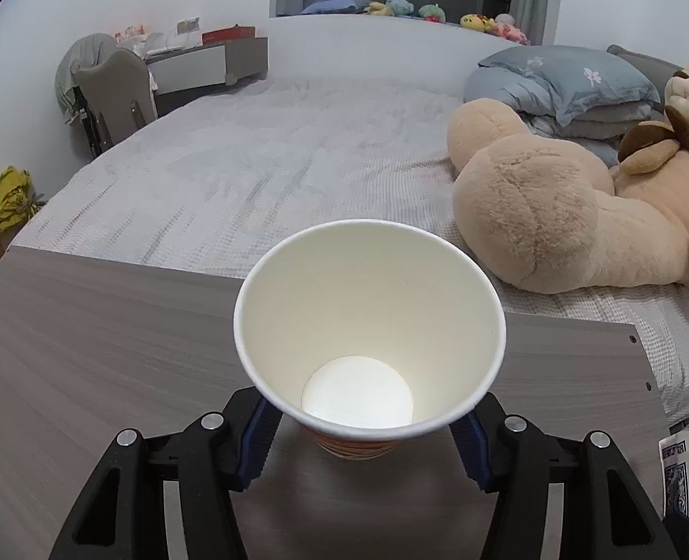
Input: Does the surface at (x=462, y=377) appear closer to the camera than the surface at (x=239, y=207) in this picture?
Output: Yes.
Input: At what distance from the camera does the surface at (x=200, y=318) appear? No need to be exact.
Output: 18 centimetres.
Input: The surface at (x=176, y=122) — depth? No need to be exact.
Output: 85 centimetres.
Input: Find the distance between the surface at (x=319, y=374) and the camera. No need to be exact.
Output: 13 centimetres.
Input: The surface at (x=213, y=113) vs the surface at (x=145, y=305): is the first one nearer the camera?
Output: No.
